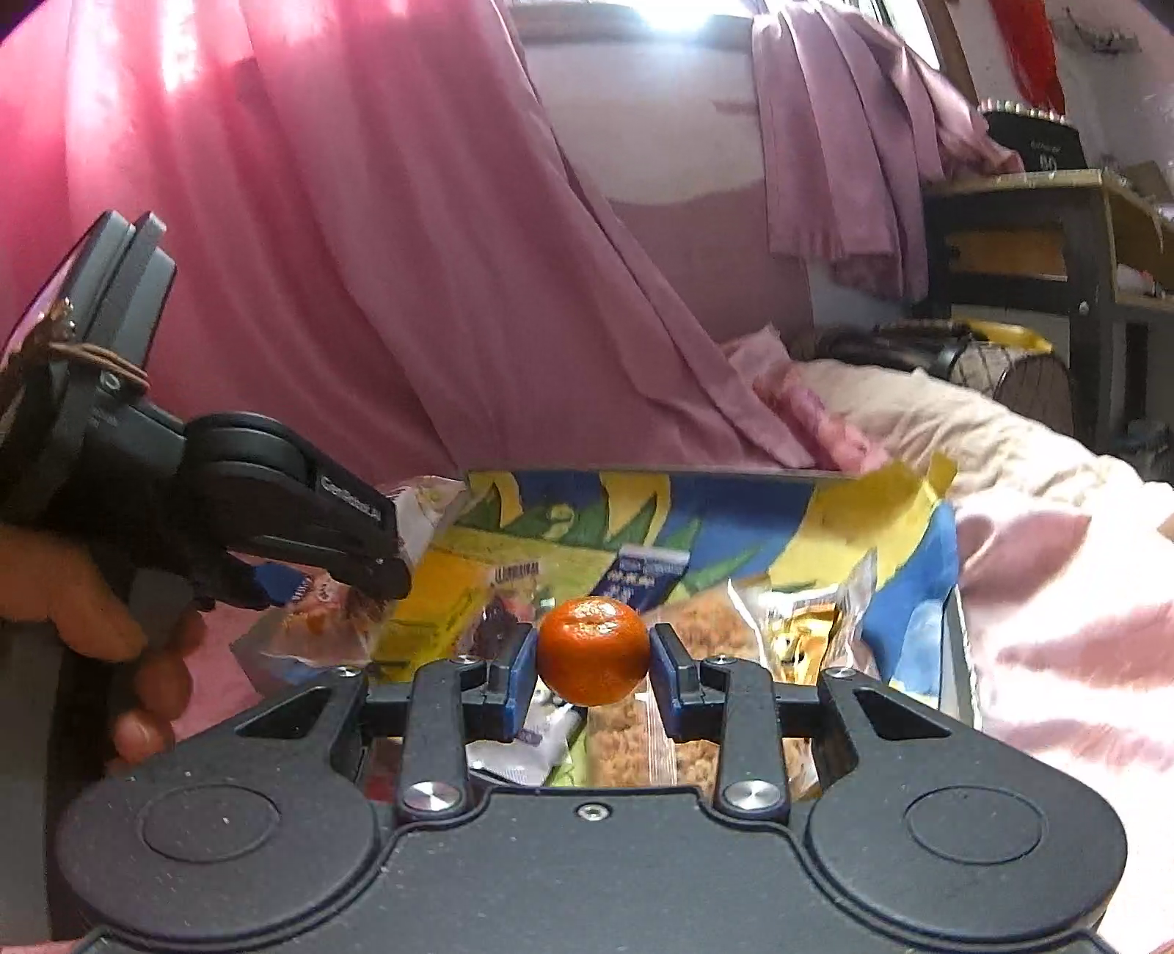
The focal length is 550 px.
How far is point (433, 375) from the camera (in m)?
0.538
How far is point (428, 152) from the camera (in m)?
0.485
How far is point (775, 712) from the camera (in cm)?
7.7
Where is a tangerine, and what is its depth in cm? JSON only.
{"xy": [593, 641], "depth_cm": 12.2}
